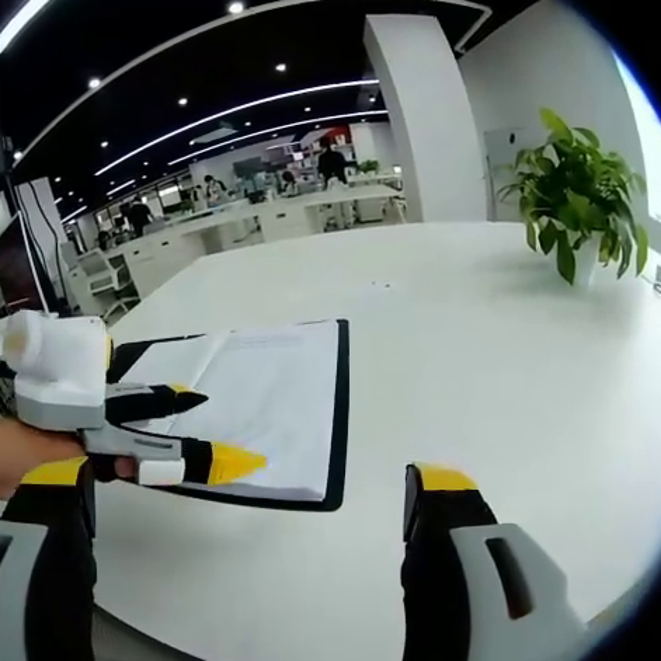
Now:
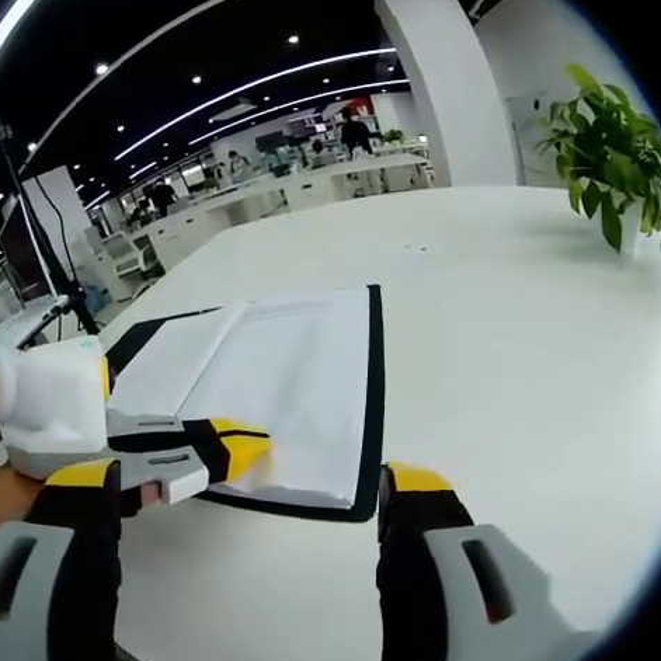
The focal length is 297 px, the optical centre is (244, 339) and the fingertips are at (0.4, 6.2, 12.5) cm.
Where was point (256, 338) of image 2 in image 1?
[237, 365]
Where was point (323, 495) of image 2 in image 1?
[296, 491]
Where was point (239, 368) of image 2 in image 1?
[223, 390]
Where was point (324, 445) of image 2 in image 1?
[297, 453]
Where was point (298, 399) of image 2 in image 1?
[274, 417]
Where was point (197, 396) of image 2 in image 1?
[186, 416]
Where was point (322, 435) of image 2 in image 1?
[295, 445]
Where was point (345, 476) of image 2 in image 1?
[317, 476]
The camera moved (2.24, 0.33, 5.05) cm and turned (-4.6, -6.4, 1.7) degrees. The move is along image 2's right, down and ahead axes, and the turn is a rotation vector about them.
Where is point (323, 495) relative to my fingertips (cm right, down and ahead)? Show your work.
Same point in image 1: (296, 491)
Lens distortion: noticeable, but triangulation still works here
Corrected for the turn = (296, 491) rotated by (4.6, 6.4, -1.7) degrees = (333, 464)
Shift in y = 464 - 495 = -31 px
Pixels from centre = 464 - 339 = 125 px
Depth = (focal length * move down - pixels from centre * move ahead) / shift = (297 * 0.33 - 125 * 5.05) / (-31) = (98.01 - 631.25) / (-31) = -533.24 / (-31) = 17.2 cm
Right of the camera ≈ 5.2 cm
Down from the camera ≈ 10.3 cm
From the fingertips = (right, down, depth) - fingertips = (5.2, 10.3, 17.2) - (0.4, 6.2, 12.5) = (4.8, 4.1, 4.7) cm
Would closing now pinch that exact spot? no
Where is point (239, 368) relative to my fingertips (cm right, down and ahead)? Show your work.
Same point in image 1: (223, 390)
Lens distortion: small
Corrected for the turn = (223, 390) rotated by (4.6, 6.4, -1.7) degrees = (257, 366)
Shift in x = 257 - 239 = 18 px
Pixels from centre = 257 - 244 = 13 px
Depth = (focal length * move right - pixels from centre * move ahead) / shift = (297 * 2.24 - 13 * 5.05) / 18 = (665.28 - 65.65) / 18 = 599.63 / 18 = 33.3 cm
Right of the camera = (x - centre x) * depth / focal length = (239 - 244) * 33.3 / 297 = -0.6 cm
Down from the camera = (y - centre y) * depth / focal length = (368 - 339) * 33.3 / 297 = 3.3 cm
From the fingertips = (right, down, depth) - fingertips = (-0.6, 3.3, 33.3) - (0.4, 6.2, 12.5) = (-1.0, -2.9, 20.8) cm
Would closing now pinch that exact spot? no
